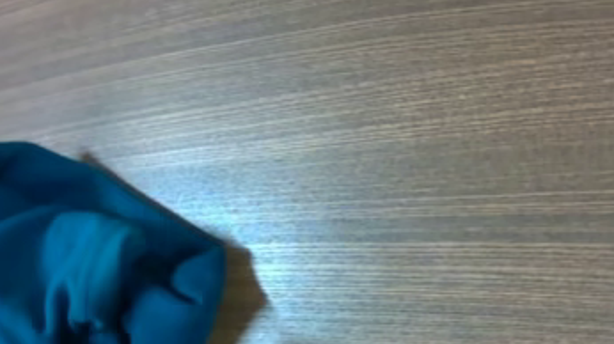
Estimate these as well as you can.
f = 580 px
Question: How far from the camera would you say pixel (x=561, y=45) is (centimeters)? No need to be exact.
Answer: 29 centimeters

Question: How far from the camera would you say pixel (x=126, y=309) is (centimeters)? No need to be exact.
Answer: 33 centimeters

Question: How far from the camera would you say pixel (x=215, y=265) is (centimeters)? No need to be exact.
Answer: 35 centimeters

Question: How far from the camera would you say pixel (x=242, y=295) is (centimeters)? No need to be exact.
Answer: 35 centimeters

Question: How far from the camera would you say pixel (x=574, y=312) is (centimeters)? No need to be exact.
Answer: 26 centimeters

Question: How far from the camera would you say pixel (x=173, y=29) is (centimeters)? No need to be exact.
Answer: 42 centimeters

